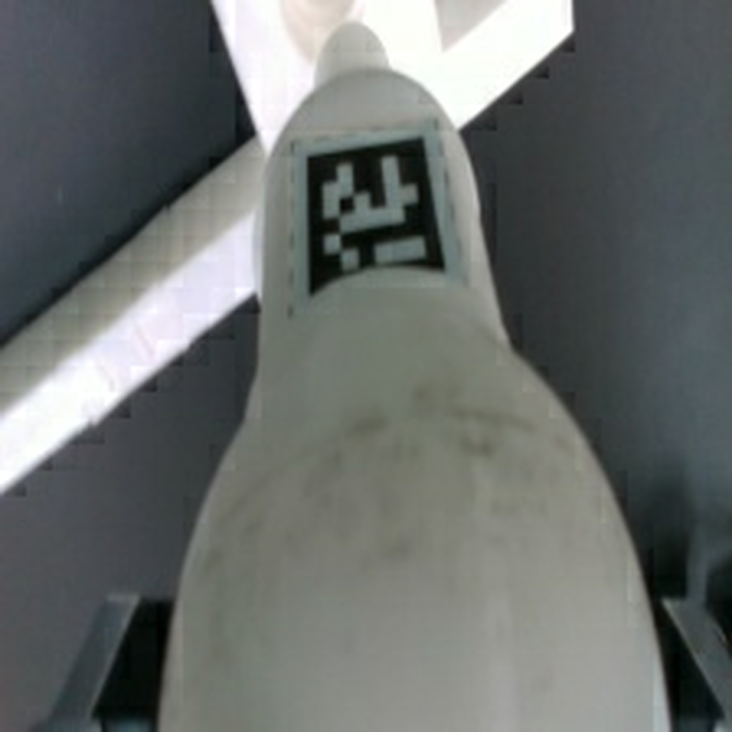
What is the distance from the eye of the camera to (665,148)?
0.27 meters

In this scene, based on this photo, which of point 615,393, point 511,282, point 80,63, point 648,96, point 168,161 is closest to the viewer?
point 80,63

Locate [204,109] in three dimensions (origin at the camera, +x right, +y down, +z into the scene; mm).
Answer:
(-70, -59, 218)

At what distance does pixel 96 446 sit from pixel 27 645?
0.12m

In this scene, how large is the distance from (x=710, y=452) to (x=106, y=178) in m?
0.42

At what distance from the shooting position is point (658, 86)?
0.25 m

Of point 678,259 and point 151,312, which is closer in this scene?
point 151,312

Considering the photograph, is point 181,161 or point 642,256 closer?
point 181,161

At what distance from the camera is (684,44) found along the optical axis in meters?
0.25

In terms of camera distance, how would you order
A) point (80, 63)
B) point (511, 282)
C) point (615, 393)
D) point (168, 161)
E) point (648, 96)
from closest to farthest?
point (80, 63) → point (168, 161) → point (648, 96) → point (511, 282) → point (615, 393)

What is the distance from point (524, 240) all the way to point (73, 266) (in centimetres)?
22.2

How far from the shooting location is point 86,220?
22.8cm

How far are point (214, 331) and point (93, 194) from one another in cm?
6.5

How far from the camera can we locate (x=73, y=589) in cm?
32.6

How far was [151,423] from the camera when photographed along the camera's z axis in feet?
0.93

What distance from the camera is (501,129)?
0.25 meters

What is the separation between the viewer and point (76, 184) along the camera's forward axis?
22.1 centimetres

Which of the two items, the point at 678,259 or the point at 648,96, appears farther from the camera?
the point at 678,259

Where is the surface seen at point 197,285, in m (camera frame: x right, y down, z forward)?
(-0.072, -0.017, 0.215)

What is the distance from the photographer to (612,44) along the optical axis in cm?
24.0

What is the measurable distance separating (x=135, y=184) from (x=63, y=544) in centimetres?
15.5

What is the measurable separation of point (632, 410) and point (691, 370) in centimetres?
4.0

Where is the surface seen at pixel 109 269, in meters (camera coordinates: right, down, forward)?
(-0.117, -0.023, 0.232)
